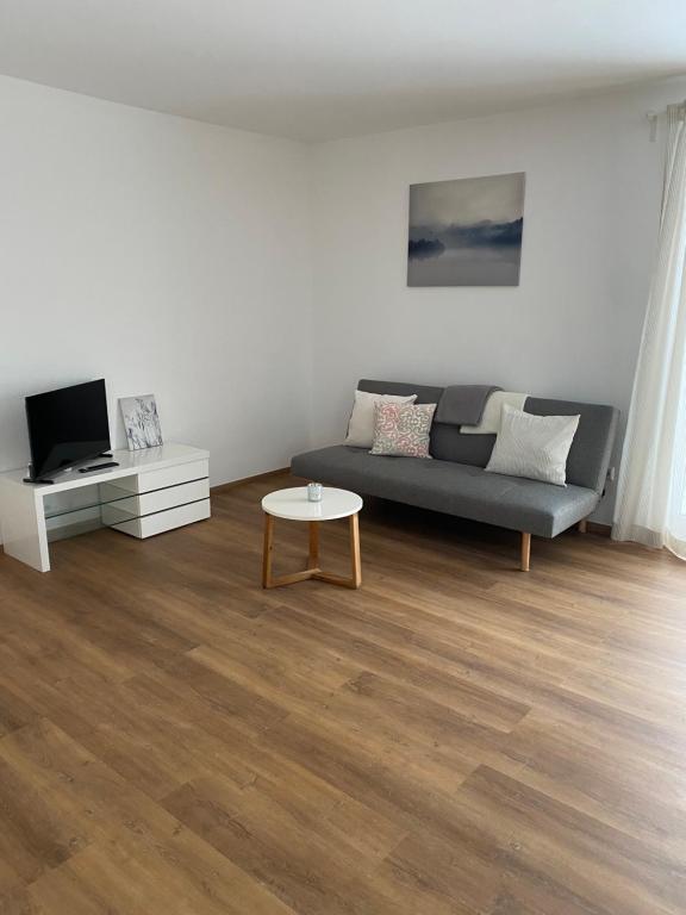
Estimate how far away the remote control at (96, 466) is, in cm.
403.3
